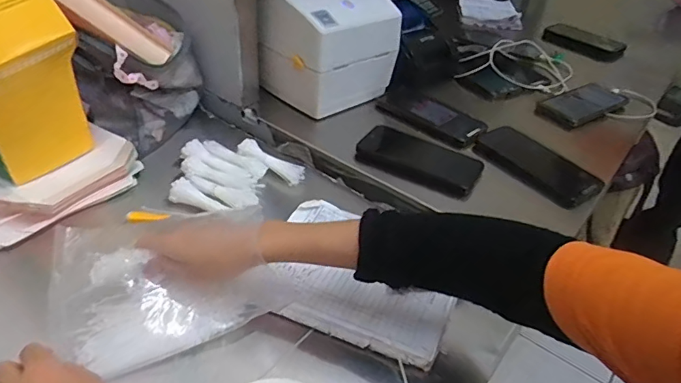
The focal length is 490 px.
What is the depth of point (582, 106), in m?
0.813
